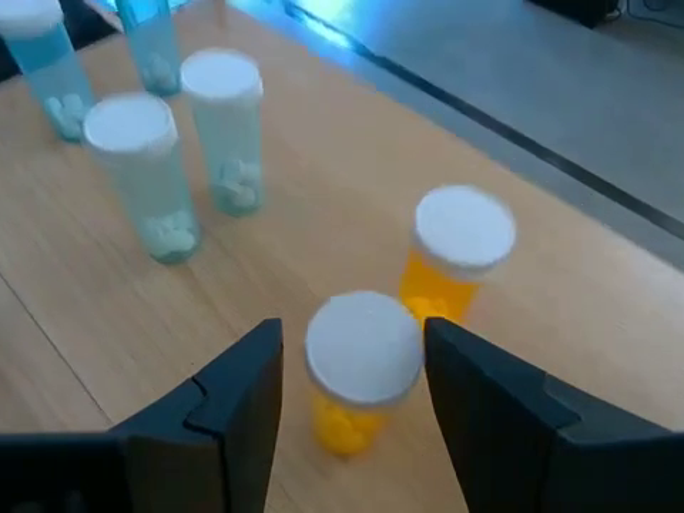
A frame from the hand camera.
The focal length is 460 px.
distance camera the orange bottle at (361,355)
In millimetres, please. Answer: 98
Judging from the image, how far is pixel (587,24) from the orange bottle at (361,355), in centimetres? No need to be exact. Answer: 273
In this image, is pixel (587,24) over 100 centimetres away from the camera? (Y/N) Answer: Y
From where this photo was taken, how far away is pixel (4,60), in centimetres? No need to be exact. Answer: 45
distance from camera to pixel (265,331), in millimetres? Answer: 97
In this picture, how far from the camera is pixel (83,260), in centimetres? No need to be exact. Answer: 18
